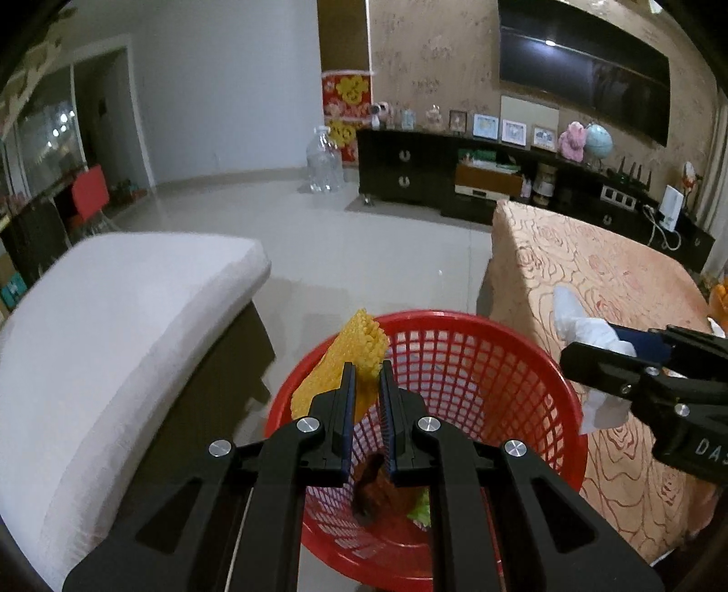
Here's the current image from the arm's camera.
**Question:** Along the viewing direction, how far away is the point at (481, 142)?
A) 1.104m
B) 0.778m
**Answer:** A

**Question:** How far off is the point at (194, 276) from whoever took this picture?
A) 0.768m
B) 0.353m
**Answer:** B

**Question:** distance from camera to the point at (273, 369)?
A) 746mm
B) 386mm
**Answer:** A

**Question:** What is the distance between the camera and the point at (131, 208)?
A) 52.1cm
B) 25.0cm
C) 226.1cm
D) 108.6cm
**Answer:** C

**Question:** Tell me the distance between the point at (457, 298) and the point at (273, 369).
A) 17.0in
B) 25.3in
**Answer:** B

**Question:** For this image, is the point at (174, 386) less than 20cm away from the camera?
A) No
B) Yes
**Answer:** A

